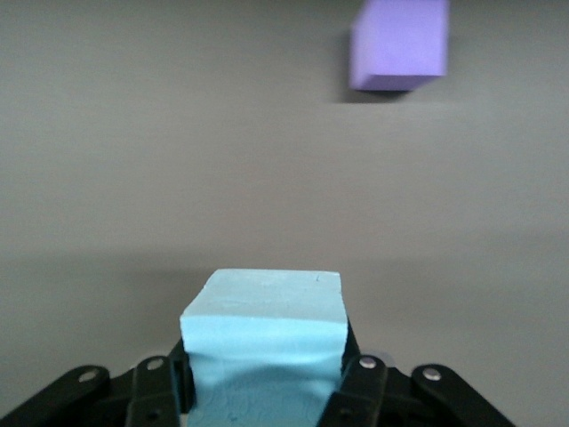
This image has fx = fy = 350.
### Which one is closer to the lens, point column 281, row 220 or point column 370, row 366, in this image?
Point column 370, row 366.

